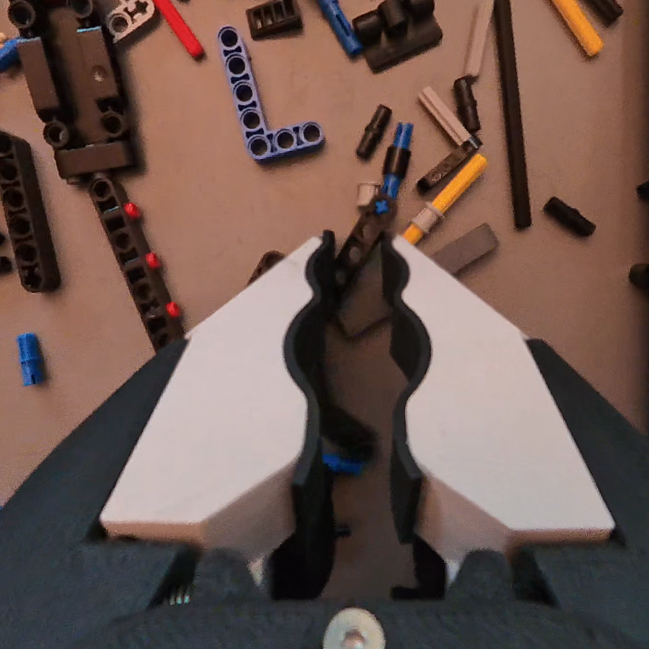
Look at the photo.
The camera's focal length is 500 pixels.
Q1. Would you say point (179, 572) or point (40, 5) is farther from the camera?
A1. point (40, 5)

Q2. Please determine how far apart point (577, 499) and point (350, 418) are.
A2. about 3.9 in

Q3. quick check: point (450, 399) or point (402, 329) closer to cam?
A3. point (450, 399)

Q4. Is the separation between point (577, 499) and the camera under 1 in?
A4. no

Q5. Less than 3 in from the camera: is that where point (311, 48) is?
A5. no

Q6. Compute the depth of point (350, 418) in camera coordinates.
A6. about 6.3 in

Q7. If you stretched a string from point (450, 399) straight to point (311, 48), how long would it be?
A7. about 4.7 in

